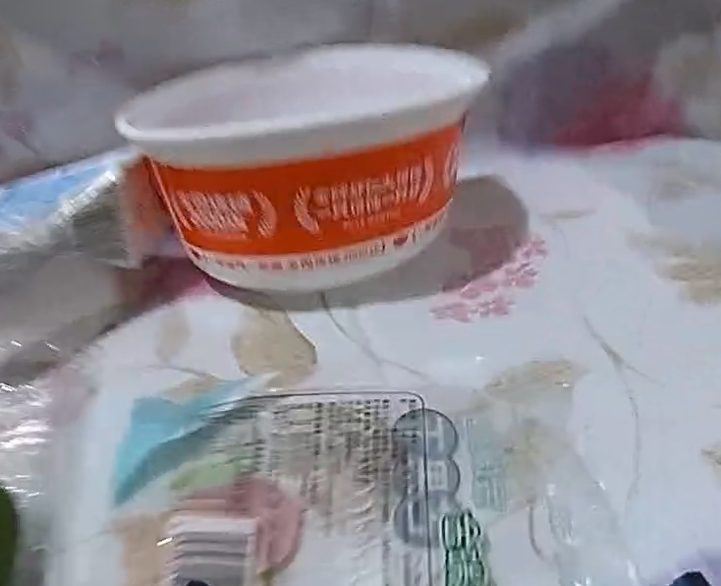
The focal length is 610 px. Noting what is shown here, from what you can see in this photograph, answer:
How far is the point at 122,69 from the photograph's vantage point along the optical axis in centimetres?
26.9

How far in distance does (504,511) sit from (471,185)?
204mm

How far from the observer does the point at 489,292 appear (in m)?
0.231

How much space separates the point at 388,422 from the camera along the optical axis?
178 millimetres

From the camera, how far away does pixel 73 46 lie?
0.829 feet

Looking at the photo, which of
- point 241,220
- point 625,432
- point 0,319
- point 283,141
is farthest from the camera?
point 0,319

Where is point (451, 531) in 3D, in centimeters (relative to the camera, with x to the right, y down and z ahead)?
(2.3, 6.0, 14.4)

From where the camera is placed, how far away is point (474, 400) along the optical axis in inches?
7.17

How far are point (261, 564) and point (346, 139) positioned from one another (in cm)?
12.7

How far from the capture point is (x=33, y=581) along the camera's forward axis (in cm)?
14.6

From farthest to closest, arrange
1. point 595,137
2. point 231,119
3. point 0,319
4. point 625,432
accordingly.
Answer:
1. point 595,137
2. point 231,119
3. point 0,319
4. point 625,432

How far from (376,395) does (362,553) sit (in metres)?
0.057

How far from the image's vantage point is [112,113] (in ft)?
0.916

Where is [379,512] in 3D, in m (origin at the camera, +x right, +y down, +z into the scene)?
(0.004, 0.057, 0.151)

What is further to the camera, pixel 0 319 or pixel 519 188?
pixel 519 188

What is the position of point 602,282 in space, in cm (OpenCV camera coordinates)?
(9.5, -0.7, 22.7)

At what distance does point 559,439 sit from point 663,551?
46mm

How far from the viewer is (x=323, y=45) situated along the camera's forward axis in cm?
29.5

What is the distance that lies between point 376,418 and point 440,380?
0.026 meters

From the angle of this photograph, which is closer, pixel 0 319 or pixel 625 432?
pixel 625 432

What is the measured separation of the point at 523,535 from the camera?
0.140 metres

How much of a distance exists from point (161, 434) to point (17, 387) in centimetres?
9.2

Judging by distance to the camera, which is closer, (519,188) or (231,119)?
(231,119)
